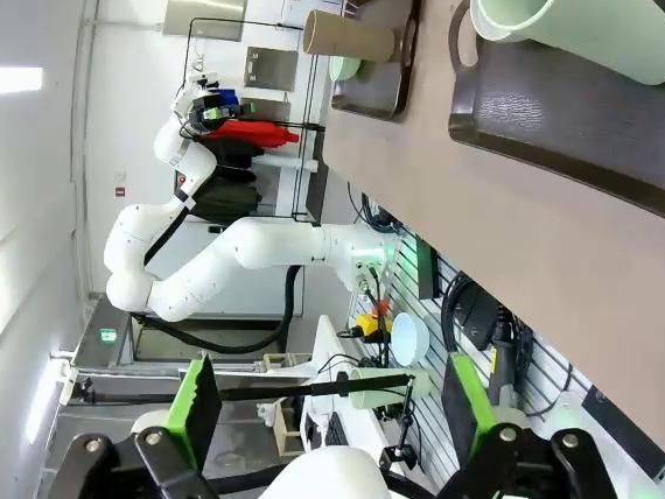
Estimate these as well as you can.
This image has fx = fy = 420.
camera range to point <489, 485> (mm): 83
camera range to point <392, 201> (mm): 743
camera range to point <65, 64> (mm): 2888
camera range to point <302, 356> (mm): 3846
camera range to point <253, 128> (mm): 3904
